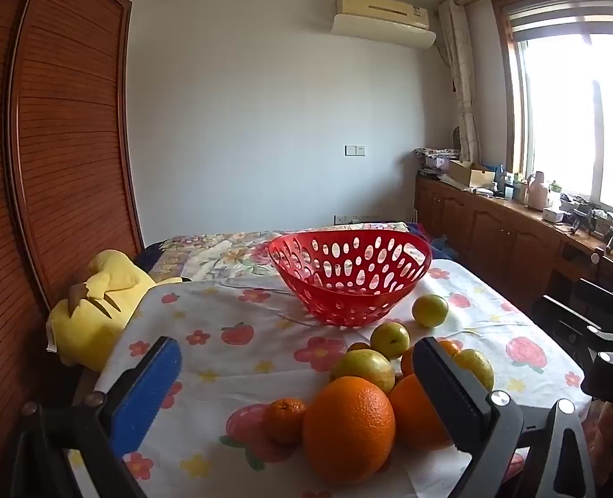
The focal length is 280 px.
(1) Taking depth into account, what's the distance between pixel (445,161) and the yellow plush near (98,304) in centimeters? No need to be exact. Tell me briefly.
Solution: Around 230 centimeters, point to point.
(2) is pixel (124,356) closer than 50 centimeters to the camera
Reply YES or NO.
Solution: YES.
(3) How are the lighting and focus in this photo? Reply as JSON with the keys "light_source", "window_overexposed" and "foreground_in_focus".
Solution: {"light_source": "daylight from a window on the right", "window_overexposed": true, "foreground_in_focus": true}
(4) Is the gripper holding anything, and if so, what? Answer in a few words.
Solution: No, it isn't holding anything.
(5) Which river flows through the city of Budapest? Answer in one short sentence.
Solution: The Danube flows through Budapest.
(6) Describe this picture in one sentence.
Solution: A red plastic basket with holes sits on a table with a fruit-and-flower patterned cloth, with oranges and yellow-green fruits in front of it and gripper jaws at the edges of the view, in a room with wooden cabinets and a bright window.
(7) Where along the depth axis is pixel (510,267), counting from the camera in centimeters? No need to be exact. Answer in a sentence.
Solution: It's 127 centimeters away.
